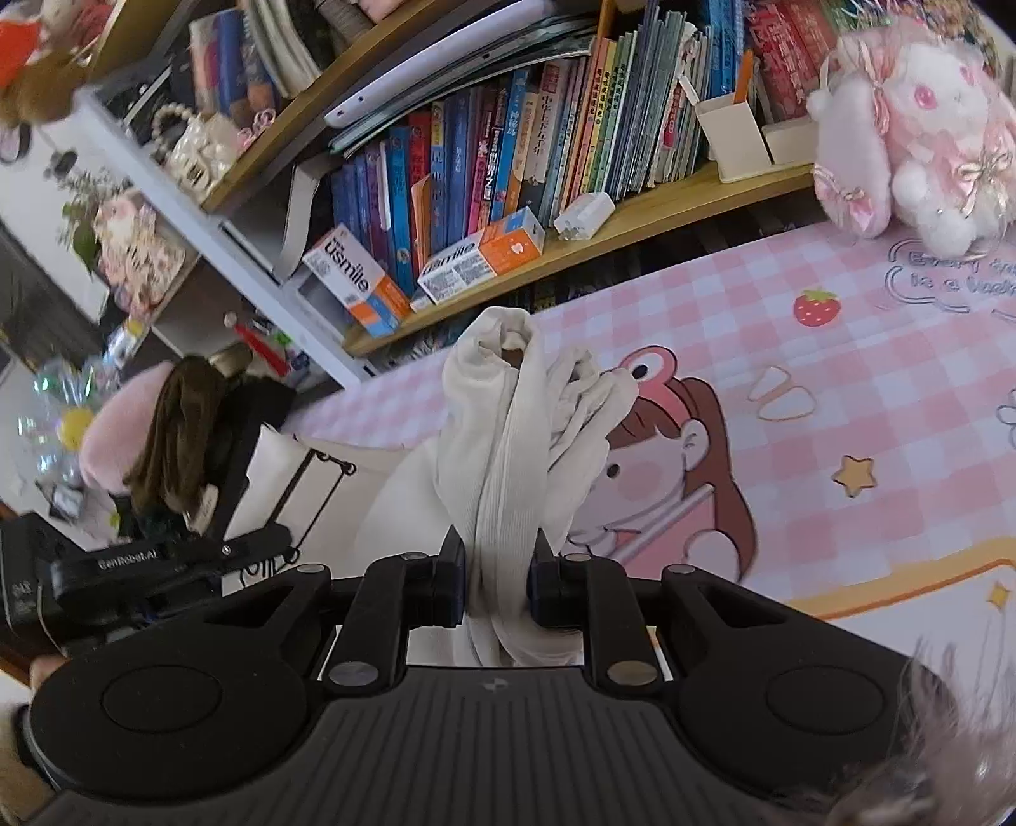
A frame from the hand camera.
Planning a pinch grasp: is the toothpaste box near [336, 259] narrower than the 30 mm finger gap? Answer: no
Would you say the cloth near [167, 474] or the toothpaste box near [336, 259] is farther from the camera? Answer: the cloth
